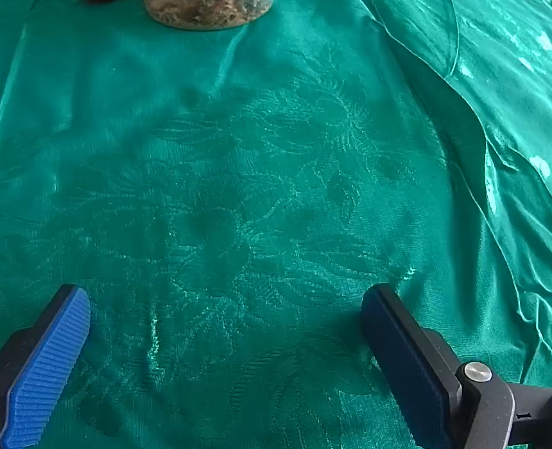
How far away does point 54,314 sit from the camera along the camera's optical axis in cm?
8.7

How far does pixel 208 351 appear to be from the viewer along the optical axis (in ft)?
0.360

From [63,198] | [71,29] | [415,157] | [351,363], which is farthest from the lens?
[71,29]

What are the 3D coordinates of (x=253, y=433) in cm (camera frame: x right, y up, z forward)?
(-0.4, -5.8, 9.8)

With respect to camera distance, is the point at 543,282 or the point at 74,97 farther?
the point at 74,97

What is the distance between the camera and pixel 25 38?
18.9 cm

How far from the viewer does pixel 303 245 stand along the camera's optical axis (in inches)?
5.17

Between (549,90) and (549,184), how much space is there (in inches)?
3.69

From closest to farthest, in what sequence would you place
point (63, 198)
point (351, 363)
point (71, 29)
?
point (351, 363), point (63, 198), point (71, 29)

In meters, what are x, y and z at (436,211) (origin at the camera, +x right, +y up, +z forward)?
(0.062, 0.004, 0.143)

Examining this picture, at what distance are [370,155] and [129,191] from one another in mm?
95

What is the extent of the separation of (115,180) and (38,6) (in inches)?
7.41

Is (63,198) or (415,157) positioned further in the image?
(415,157)

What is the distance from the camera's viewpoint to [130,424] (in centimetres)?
9.5

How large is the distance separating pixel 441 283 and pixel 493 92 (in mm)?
130

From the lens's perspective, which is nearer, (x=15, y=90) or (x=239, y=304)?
(x=239, y=304)

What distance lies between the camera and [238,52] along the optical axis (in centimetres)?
18.8

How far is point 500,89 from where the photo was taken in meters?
0.194

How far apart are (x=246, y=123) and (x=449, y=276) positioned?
0.327 ft

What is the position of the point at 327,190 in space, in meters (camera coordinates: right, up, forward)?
(0.019, 0.012, 0.144)

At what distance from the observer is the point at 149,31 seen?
0.195 metres

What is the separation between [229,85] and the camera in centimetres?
17.2

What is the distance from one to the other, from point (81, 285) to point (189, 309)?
36 millimetres
